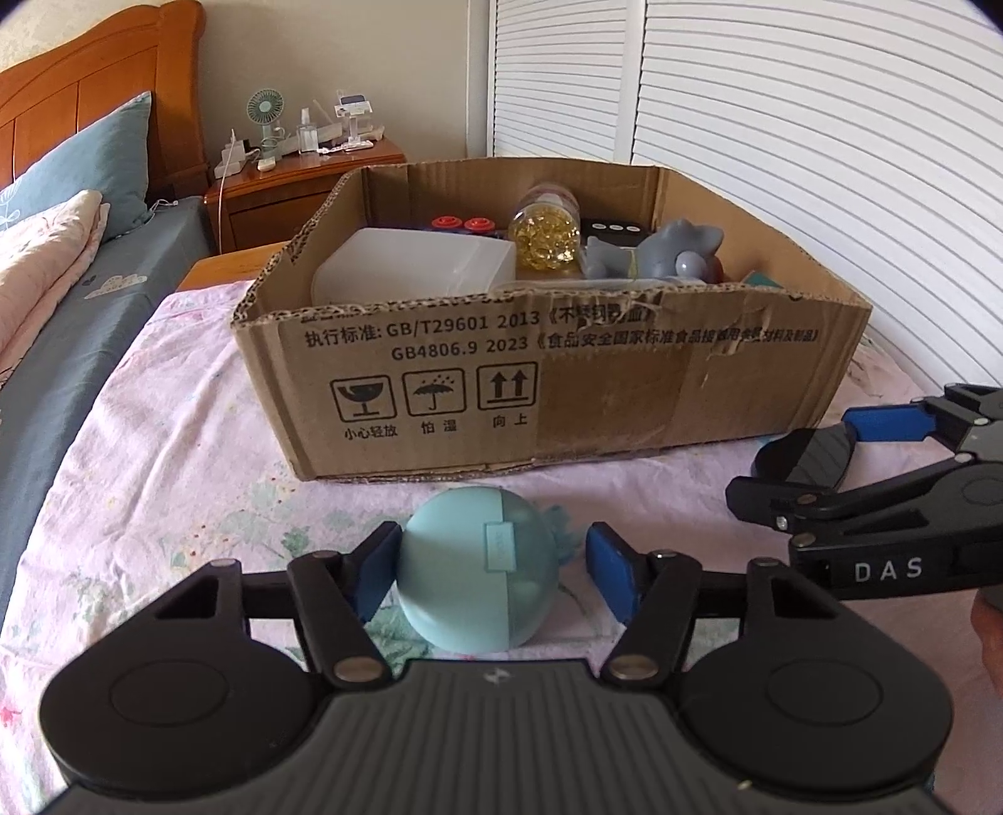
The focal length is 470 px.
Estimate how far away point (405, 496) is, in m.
0.17
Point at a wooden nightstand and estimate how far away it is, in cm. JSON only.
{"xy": [299, 181], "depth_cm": 86.1}
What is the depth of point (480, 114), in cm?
122.3
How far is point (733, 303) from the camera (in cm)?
14.0
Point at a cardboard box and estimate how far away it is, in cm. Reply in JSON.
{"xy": [628, 402], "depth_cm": 16.6}
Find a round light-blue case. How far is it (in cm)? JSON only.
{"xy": [478, 565], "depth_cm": 13.0}
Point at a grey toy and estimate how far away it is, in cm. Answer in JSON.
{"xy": [657, 253], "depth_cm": 20.2}
